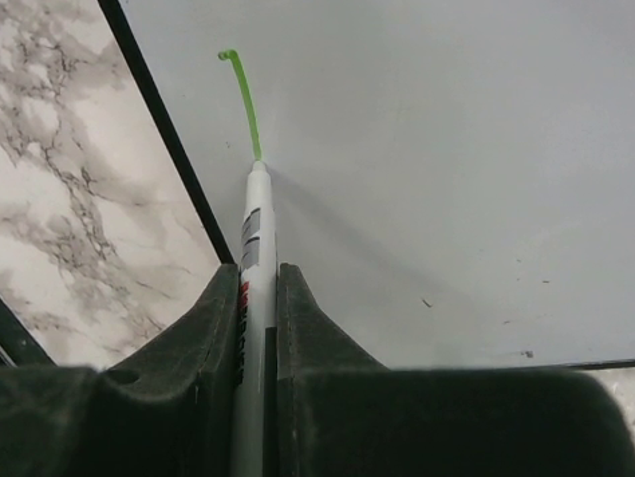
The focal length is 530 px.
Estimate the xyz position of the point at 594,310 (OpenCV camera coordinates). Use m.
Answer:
(0.117, 0.030, 0.231)

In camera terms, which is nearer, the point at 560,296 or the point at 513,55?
the point at 513,55

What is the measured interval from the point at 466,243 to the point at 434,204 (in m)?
0.024

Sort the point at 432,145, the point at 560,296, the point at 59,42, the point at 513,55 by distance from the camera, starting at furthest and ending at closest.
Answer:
1. the point at 59,42
2. the point at 560,296
3. the point at 432,145
4. the point at 513,55

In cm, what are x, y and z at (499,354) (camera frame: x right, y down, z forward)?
(8.4, 5.4, 25.3)

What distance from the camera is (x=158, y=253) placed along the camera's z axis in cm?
33.4

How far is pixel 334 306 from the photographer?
8.92 inches

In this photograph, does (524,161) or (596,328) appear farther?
(596,328)

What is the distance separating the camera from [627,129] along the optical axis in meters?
0.168

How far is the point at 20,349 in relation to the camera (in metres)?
0.341

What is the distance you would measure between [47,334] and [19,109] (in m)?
0.174

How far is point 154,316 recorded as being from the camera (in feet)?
1.069

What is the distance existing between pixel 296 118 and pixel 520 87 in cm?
6.8

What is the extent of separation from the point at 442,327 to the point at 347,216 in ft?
0.256

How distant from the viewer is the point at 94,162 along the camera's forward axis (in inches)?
14.09

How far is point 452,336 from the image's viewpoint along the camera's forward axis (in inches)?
9.60

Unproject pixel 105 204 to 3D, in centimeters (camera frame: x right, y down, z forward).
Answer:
(-14.5, -2.3, 34.9)

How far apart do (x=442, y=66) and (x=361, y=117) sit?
29 mm

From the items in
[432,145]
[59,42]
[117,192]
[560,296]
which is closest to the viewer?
[432,145]

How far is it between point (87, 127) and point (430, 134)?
285 mm

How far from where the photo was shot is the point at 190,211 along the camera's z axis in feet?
1.105

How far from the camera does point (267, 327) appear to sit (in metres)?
0.115
